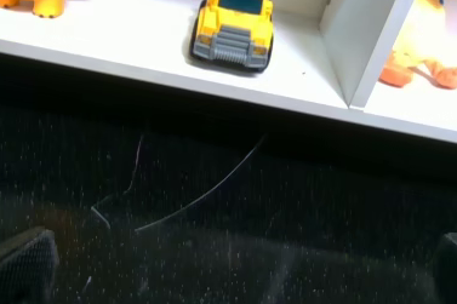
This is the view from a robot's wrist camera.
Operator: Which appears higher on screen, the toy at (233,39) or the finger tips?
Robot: The toy at (233,39).
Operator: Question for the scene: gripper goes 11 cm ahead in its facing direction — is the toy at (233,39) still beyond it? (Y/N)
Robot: Y.
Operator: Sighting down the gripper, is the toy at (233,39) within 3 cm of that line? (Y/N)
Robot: Y.
